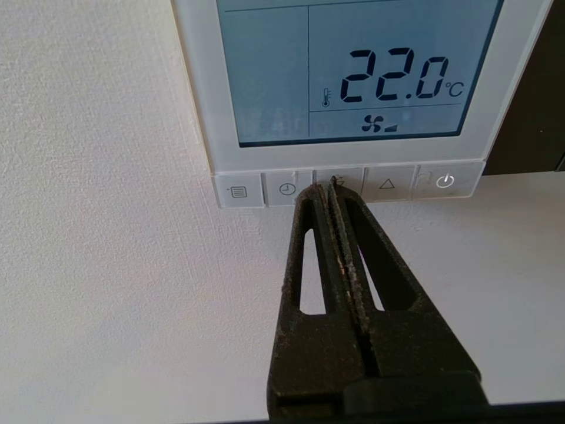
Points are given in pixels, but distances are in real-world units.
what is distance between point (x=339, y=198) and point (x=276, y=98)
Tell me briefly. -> distance from point (x=339, y=198) to point (x=276, y=98) is roughly 3.6 centimeters
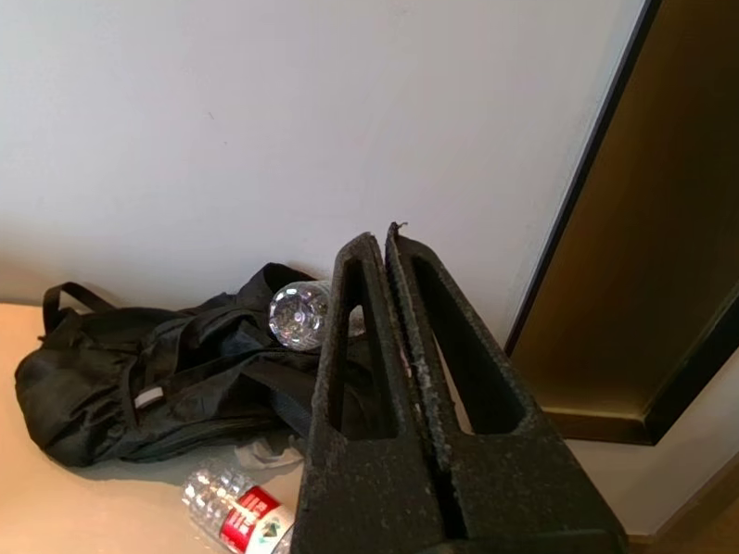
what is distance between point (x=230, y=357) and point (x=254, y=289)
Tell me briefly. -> distance from point (x=230, y=357) to point (x=254, y=289) is roughly 9.3 centimeters
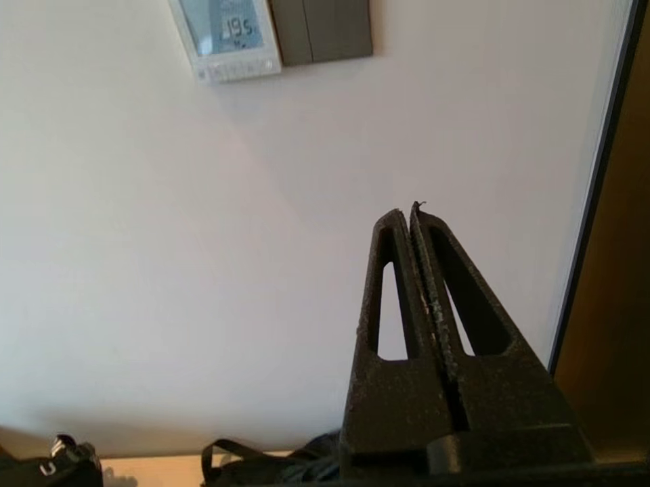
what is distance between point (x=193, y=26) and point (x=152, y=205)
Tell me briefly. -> distance from point (x=193, y=26) to point (x=152, y=205) is roughly 22.9 centimeters
